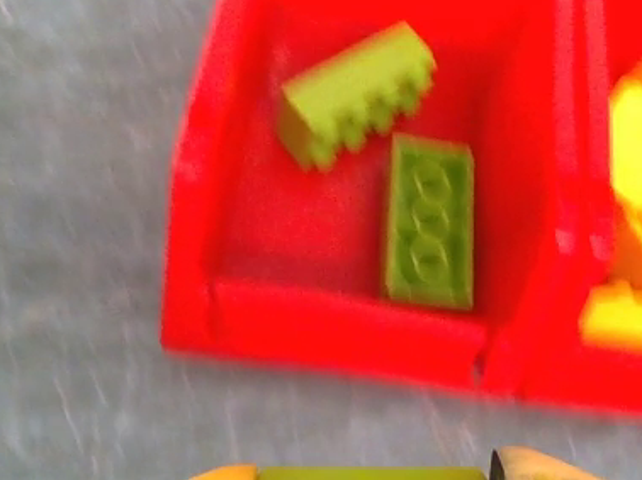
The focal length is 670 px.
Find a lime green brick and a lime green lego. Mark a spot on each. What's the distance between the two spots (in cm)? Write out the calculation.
Lime green brick: at (430, 216), depth ~ 25.6 cm
Lime green lego: at (354, 95), depth ~ 25.6 cm
Offset across the image ~ 5.5 cm
Depth offset = 25.6 - 25.6 = 0.0 cm
Distance = sqrt(offset across the image**2 + depth offset**2) = sqrt(5.5**2 + 0.0**2) = 5.5 cm
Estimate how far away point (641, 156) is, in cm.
24.6
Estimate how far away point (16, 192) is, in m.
0.248
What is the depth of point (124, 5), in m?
0.288
